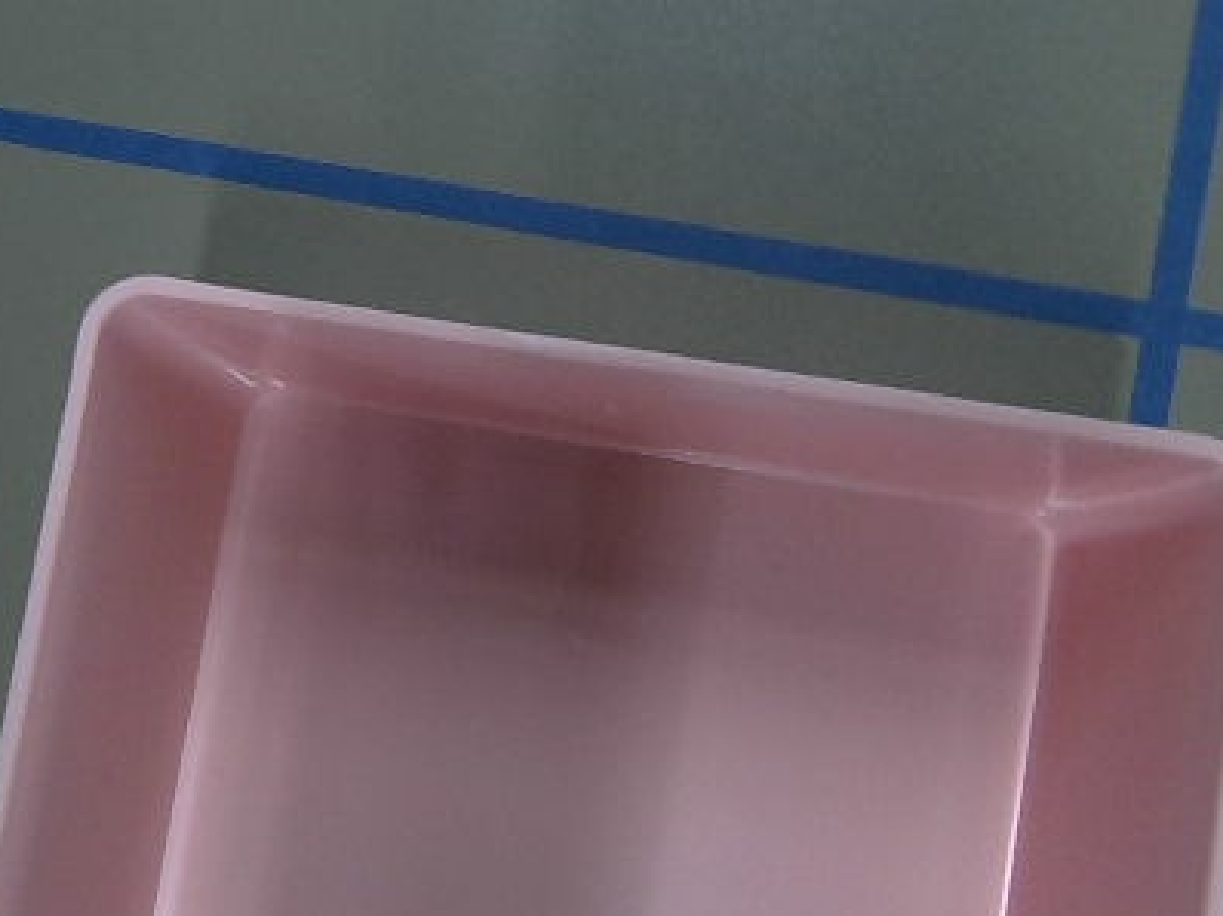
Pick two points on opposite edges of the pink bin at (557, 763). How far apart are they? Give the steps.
Actual size ≈ 24.6 cm
Edges: (7, 721), (1220, 906)
Size in the image = √((1220 − 7)² + (906 − 721)²) = 1227 px
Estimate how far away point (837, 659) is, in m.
0.381
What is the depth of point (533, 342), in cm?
29.8
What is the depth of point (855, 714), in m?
0.379
